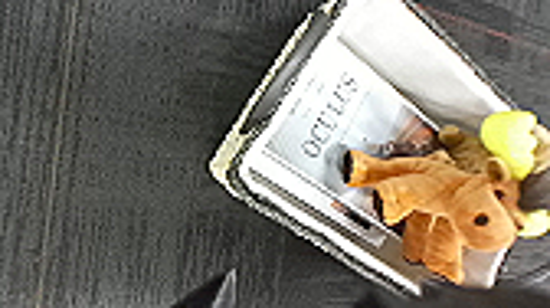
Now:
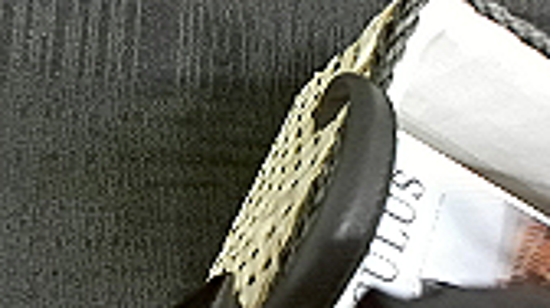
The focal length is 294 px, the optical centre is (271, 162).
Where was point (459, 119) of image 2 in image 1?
[384, 51]
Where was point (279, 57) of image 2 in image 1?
[287, 3]
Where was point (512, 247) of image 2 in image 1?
[400, 127]
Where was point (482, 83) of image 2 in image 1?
[391, 28]
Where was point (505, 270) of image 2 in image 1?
[394, 137]
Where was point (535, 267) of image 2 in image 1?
[410, 139]
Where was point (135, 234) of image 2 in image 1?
[189, 100]
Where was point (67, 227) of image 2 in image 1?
[151, 88]
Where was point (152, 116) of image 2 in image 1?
[204, 28]
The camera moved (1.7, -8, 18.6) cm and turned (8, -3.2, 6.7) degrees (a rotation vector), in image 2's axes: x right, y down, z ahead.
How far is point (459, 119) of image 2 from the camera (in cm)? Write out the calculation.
Match in image 1: (384, 51)
Lens distortion: small
Corrected for the turn = (384, 51) rotated by (-8, 3.2, -6.7) degrees = (387, 81)
Shift in x = 387 - 459 = -72 px
Pixels from centre = 387 - 271 = 116 px
Depth = (focal length * move right - pixels from centre * move ahead) / shift = (294 * 1.7 - 116 * 18.6) / (-72) = (499.8 - 2157.6) / (-72) = -1657.8 / (-72) = 23.0 cm
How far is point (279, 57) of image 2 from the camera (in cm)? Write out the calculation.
Match in image 1: (287, 3)
Lens distortion: small
Corrected for the turn = (287, 3) rotated by (-8, 3.2, -6.7) degrees = (287, 51)
Shift in x = 287 - 279 = 8 px, too small to triangulate
Depth: about 30.6 cm
